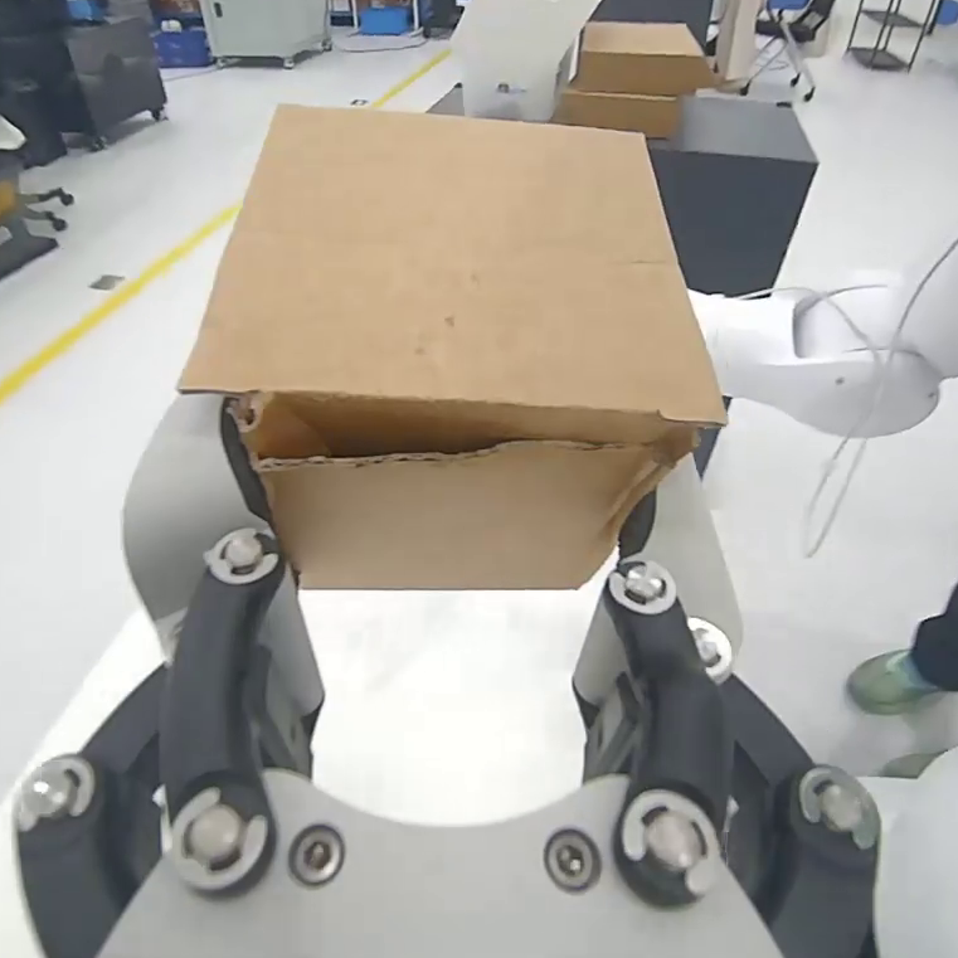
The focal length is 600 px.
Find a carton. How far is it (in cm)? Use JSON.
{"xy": [450, 330], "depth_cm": 9.1}
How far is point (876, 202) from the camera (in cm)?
306.7
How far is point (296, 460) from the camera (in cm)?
9.9
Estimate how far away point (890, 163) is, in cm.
345.7
